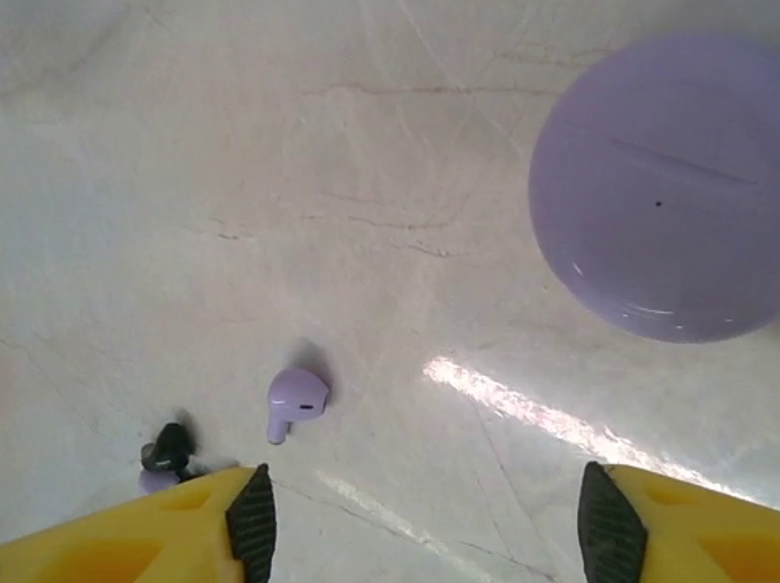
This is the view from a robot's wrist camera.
Horizontally in the frame, is the hand to the right or left of the lavender earbud at (296, 400)?
Answer:
Right
To avoid a collision with the black earbud at (169, 445), should the gripper sidestep left or right?
Answer:
Right
If we drive the gripper forward 3 centimeters, do the fingertips go past the point where they'd be even with the lavender earbud at (296, 400)?
Answer:
No
